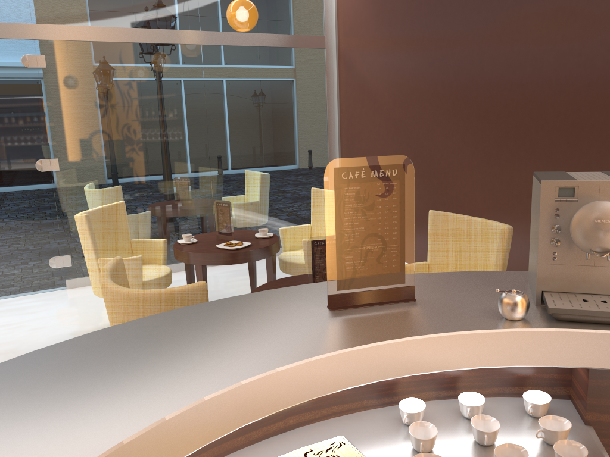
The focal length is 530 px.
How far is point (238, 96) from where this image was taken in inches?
238

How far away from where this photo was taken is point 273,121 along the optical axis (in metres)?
6.28

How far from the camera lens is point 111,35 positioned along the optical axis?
17.5 ft

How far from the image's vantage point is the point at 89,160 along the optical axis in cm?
545

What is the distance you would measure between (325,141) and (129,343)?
5.57 meters

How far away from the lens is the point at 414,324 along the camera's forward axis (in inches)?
52.4

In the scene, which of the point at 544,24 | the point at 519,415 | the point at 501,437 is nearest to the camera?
the point at 501,437

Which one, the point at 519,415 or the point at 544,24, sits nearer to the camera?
the point at 519,415

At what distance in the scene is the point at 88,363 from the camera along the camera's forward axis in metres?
1.18

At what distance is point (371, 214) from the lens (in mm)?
1449

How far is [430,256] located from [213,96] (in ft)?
11.4

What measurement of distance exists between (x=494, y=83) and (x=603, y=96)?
1.09 metres

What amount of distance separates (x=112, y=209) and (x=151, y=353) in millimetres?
3545

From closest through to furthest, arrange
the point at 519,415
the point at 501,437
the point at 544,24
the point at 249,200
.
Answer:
the point at 501,437 < the point at 519,415 < the point at 544,24 < the point at 249,200

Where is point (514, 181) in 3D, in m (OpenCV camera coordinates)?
(1.62, -0.36, 4.09)

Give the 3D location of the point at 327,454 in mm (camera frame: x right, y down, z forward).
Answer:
(55, 544, 1272)

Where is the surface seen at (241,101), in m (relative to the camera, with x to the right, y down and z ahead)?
(-0.73, -1.46, 6.07)

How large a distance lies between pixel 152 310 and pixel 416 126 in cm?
385

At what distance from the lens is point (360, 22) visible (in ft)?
19.5

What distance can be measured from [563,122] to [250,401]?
327cm

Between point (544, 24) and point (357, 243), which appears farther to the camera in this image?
point (544, 24)

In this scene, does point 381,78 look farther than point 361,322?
Yes

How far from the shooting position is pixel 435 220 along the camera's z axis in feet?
11.4
